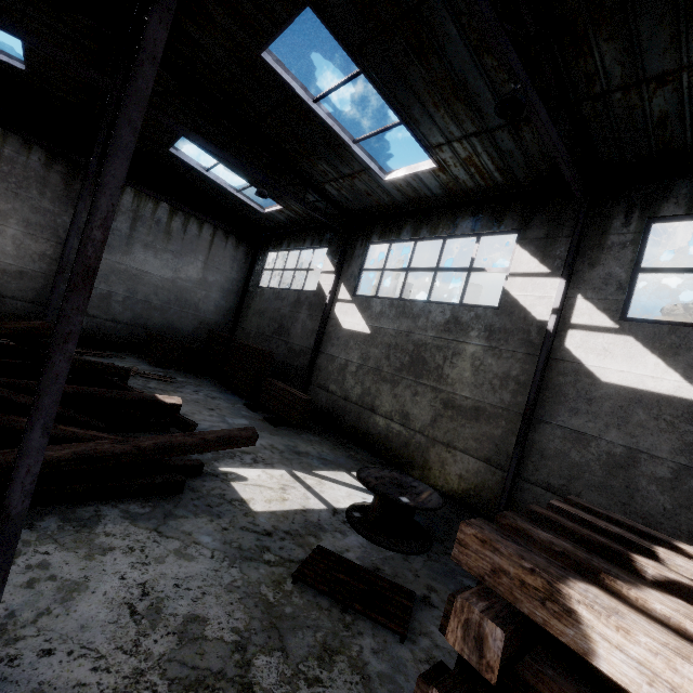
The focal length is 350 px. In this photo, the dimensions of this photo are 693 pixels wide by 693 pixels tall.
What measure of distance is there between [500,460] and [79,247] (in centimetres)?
823

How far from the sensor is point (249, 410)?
37.9 ft

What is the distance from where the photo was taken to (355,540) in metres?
5.37

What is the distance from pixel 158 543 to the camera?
410 cm

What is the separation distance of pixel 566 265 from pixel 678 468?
13.7ft

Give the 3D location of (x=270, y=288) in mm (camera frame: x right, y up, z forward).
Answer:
(-3907, 2965, 17734)

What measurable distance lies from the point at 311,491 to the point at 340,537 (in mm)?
1496

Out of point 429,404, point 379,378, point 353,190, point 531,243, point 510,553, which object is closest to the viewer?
point 510,553

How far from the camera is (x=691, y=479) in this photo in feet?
18.3

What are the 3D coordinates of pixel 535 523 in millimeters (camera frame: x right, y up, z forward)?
(1250, -1172, 2293)

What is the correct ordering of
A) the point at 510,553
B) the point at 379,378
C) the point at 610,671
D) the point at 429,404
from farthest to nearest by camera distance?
1. the point at 379,378
2. the point at 429,404
3. the point at 510,553
4. the point at 610,671

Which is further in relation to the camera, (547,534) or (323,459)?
(323,459)

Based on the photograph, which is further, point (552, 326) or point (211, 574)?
point (552, 326)

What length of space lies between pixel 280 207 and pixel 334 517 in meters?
13.1

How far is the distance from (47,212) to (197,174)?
6040mm

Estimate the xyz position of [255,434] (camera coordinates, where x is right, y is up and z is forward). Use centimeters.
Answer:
(-156, -151, 591)

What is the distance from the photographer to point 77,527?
13.0 ft

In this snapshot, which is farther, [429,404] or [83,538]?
[429,404]

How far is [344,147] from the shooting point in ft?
31.6

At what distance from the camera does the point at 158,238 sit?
16.5 meters

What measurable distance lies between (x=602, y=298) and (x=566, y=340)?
105 cm

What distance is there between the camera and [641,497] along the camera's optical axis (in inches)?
235

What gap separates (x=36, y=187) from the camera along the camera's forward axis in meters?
13.6
